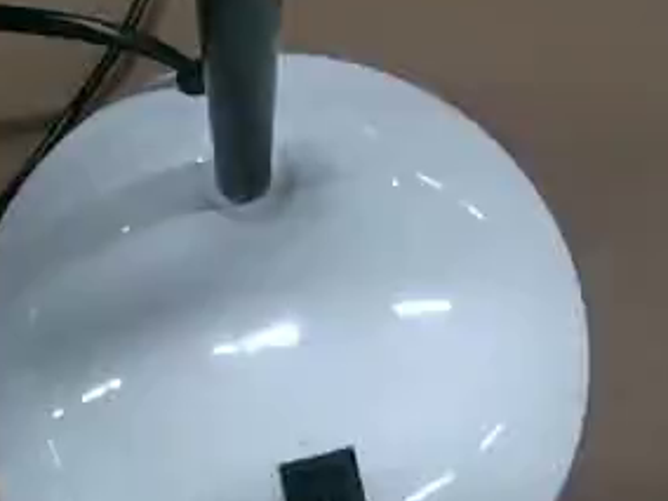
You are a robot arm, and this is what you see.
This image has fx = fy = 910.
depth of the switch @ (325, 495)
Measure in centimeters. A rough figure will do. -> roughly 17 centimeters
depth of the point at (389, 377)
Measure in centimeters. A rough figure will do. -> roughly 20 centimeters
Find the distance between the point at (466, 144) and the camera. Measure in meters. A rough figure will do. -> roughly 0.22 meters
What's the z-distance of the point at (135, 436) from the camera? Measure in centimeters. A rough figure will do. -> roughly 19 centimeters
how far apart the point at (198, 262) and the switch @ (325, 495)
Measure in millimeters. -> roughly 60 millimeters
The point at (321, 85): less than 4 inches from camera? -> no
